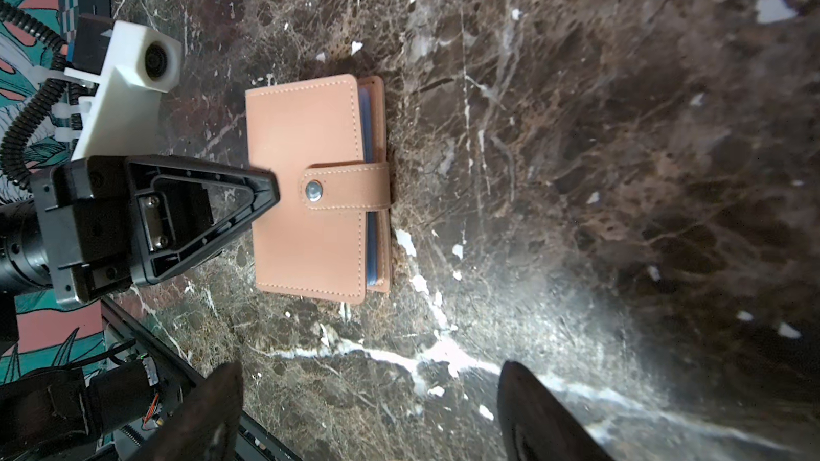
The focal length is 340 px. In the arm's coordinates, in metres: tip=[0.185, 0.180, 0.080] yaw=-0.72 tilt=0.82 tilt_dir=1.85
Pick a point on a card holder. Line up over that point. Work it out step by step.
Card holder: pixel (315, 185)
Going straight down, the gripper lands at: (480, 301)
Error right in the picture ≈ -0.077 m
Error up in the picture ≈ 0.044 m
Picture right, in the arm's axes = (cos(yaw), sin(yaw)) = (cos(-0.72), sin(-0.72)) = (0.752, -0.659)
Picture up, in the arm's axes = (-sin(yaw), cos(yaw)) = (0.659, 0.752)
Move = error right × picture right + error up × picture up = -0.077 × (0.752, -0.659) + 0.044 × (0.659, 0.752) = (-0.029, 0.084) m
Goal = tip + move = (0.185, 0.180) + (-0.029, 0.084) = (0.156, 0.264) m
Length of the move = √((-0.029)² + 0.084²) = 0.089 m
Lined up to begin with (within 0.02 m)? 0.089 ≥ 0.02, so no
